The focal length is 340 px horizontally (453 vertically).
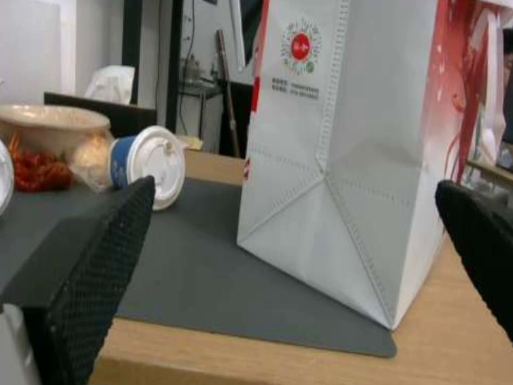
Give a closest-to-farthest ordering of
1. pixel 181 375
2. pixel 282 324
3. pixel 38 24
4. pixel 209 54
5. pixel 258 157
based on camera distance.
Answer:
pixel 181 375, pixel 282 324, pixel 258 157, pixel 38 24, pixel 209 54

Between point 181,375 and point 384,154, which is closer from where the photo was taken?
point 181,375

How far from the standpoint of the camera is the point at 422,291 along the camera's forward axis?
1.215ft

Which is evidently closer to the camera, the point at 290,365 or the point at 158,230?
the point at 290,365

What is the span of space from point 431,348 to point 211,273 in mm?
206

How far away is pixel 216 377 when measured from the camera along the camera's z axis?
0.770ft

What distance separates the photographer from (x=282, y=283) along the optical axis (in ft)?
1.153

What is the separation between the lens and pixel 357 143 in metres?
0.313

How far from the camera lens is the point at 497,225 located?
9.2 cm

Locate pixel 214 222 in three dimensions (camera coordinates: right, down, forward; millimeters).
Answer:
(-59, 31, 473)

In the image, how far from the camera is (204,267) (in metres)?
0.357

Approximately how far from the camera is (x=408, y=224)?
28.8cm

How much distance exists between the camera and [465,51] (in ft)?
1.023

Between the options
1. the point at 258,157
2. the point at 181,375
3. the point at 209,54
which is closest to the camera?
the point at 181,375

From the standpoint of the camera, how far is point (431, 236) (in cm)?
34.2

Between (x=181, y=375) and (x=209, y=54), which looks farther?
(x=209, y=54)

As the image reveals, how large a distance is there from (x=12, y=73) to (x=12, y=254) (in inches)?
25.26

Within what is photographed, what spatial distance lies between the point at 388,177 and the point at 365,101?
0.183 feet

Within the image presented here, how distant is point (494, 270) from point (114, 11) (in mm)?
1056

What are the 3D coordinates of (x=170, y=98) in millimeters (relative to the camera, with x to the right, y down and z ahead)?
(-371, -303, 1464)

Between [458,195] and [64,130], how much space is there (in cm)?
54.8

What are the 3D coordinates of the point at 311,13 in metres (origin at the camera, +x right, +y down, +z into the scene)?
(0.055, -0.133, 0.331)

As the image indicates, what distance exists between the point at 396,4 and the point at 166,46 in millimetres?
1221
